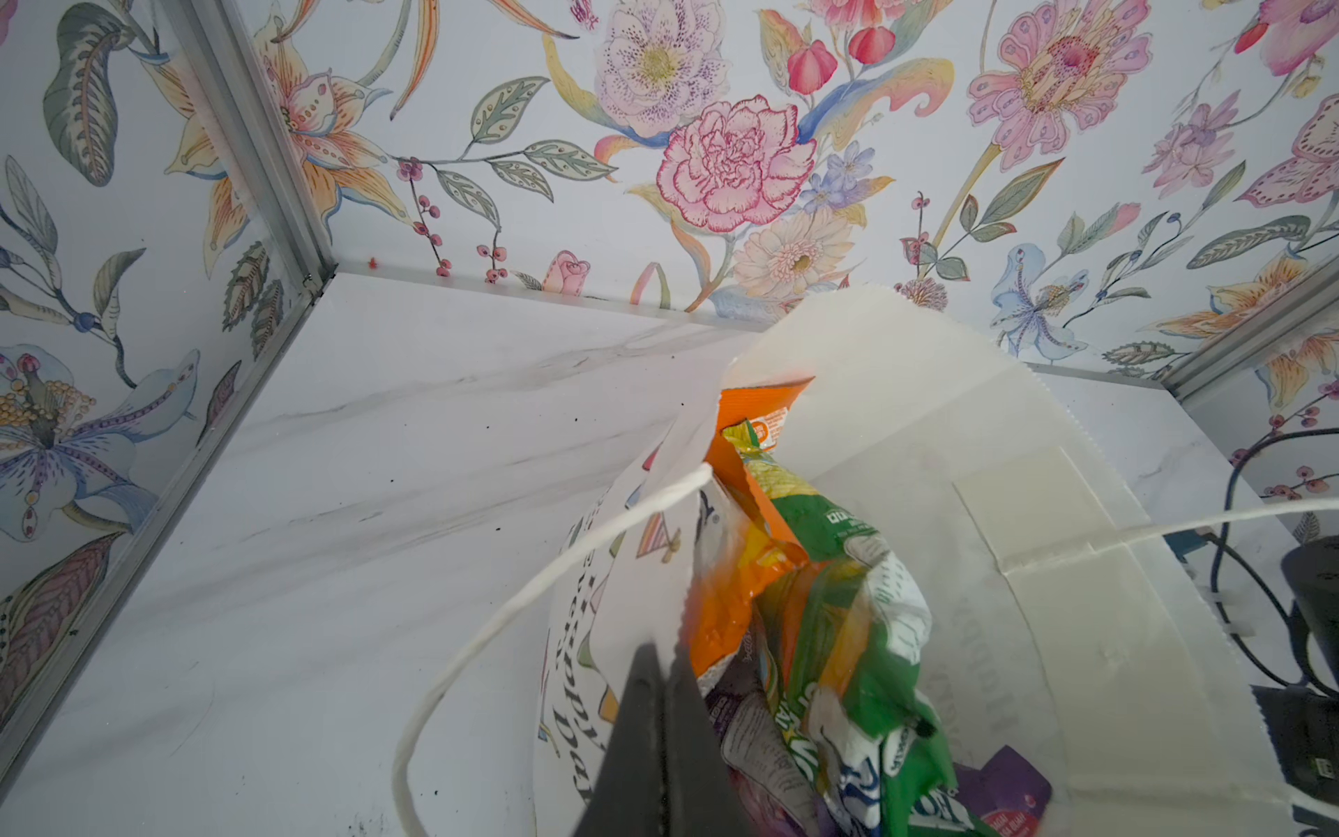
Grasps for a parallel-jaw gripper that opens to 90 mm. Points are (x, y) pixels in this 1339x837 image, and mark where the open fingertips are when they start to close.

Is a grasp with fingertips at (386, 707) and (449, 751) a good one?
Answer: Yes

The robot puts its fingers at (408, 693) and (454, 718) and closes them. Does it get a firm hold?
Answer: Yes

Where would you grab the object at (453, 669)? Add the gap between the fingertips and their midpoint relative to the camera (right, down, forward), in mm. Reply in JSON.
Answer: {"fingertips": [[410, 684], [453, 716]], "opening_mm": 35, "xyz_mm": [-147, 174, 298]}

